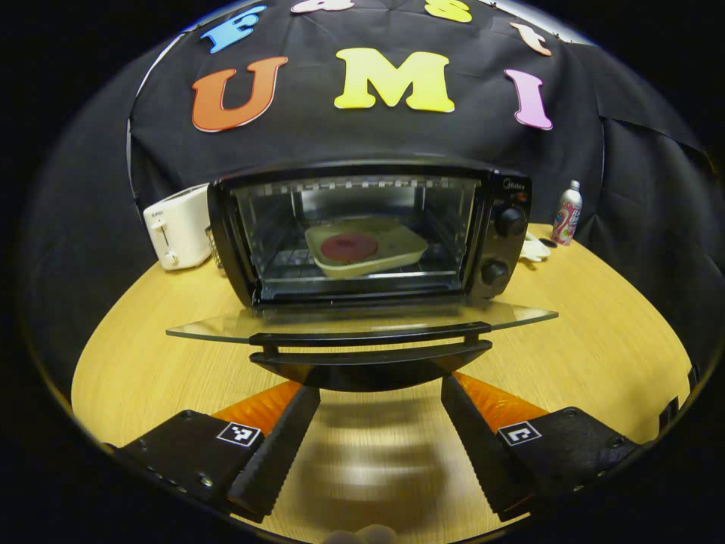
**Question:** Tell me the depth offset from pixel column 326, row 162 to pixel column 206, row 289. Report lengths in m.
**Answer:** 0.152 m farther.

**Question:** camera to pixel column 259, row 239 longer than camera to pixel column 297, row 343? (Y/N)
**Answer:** Y.

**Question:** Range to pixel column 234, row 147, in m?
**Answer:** It's about 0.502 m away.

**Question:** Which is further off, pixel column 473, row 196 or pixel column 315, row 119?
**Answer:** Pixel column 315, row 119 is deeper.

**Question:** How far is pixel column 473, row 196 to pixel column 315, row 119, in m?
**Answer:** The distance is about 0.519 m.

